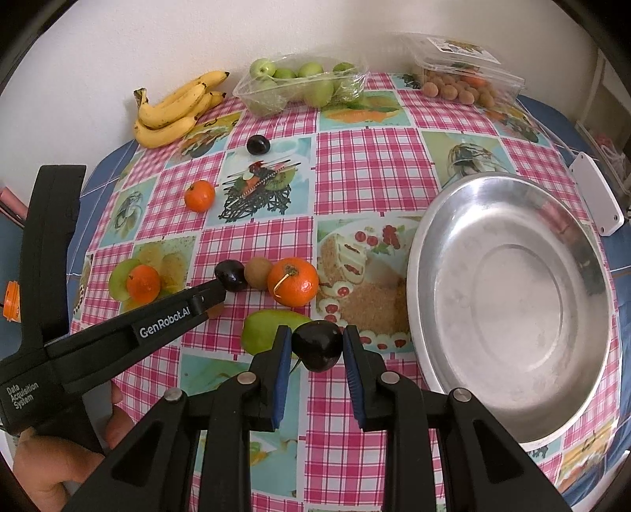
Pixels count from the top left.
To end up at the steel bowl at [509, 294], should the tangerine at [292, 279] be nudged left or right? Right
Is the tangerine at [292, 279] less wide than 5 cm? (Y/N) Y
